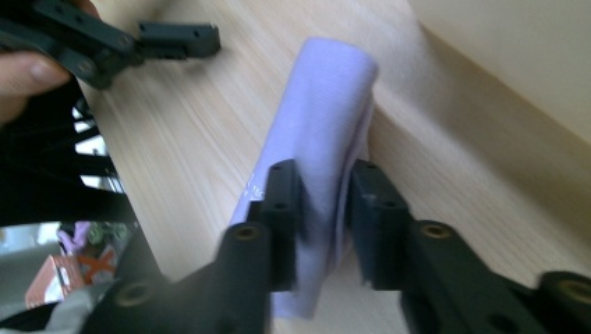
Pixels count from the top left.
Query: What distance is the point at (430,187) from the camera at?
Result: 11.3 cm.
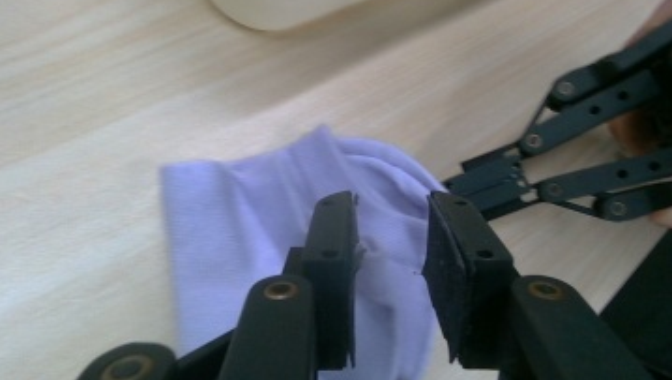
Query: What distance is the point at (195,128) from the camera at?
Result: 15.8 cm.
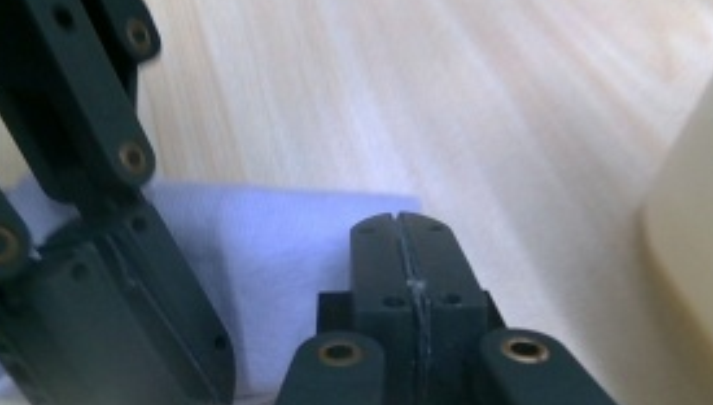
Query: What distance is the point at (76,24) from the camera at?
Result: 8.7 cm.
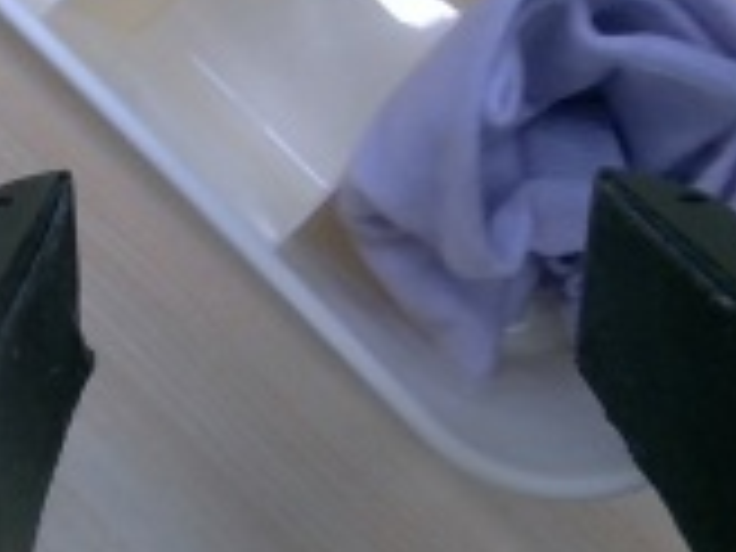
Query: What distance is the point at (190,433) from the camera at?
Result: 21.5 cm.
